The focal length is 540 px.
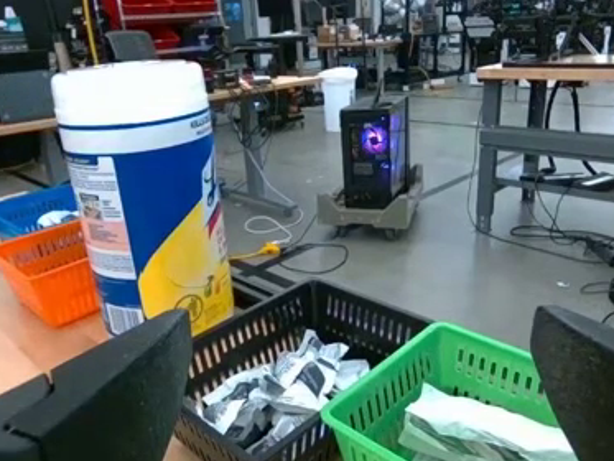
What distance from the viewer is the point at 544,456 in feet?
0.78

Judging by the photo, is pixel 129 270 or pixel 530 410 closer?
pixel 530 410

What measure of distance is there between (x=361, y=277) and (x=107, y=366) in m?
2.30

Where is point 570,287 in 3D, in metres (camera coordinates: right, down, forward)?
(1.076, 0.232, 2.159)

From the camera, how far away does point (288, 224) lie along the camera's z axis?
2944 millimetres

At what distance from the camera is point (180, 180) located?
1.181ft

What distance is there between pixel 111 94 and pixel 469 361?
27.0 centimetres

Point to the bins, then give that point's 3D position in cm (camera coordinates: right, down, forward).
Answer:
(359, 333), at (3.7, 7.2, 37.4)

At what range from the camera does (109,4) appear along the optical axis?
3.94 meters

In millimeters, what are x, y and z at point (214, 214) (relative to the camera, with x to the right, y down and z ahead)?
(-69, -12, 397)

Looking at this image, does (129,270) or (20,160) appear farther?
(20,160)

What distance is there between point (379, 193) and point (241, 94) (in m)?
0.90

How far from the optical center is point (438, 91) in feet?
16.00

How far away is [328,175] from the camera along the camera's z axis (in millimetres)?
3464

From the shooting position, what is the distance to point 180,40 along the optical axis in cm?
410.4

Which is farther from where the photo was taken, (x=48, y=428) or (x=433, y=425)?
(x=433, y=425)

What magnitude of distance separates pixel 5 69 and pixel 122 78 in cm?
198.8

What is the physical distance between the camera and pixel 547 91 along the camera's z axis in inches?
101.47
